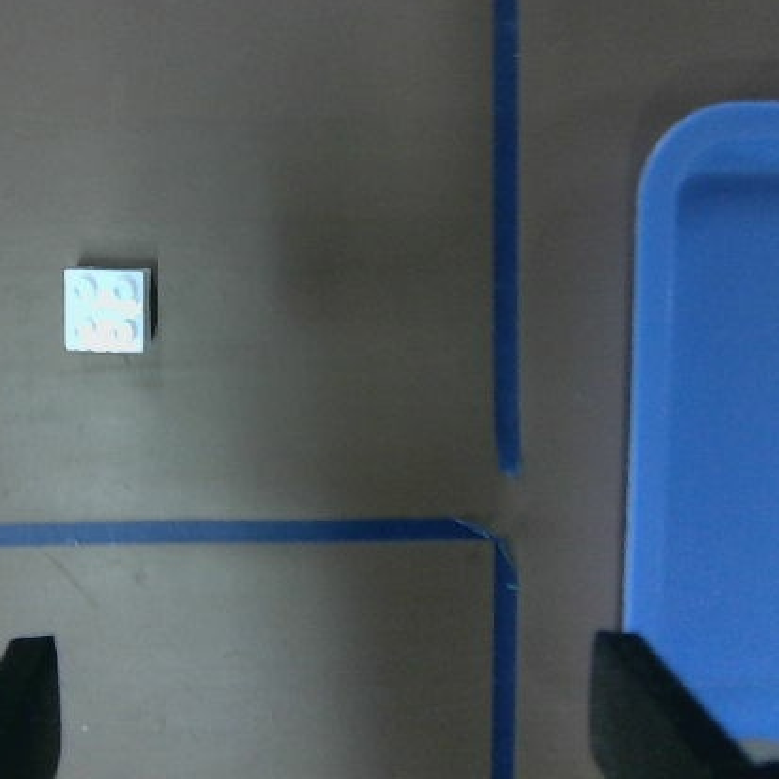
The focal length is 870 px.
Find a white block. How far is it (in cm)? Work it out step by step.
Location: (108, 317)
Endpoints: (65, 310), (148, 310)
Apparent span = 148 − 65 = 83 px
Real span ≈ 3.3 cm
Depth = focal length × real span ÷ apparent span = 870 × 3.3 ÷ 83 = 34.6 cm
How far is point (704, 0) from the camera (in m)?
0.348
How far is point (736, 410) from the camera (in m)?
0.368
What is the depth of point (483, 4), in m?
0.350
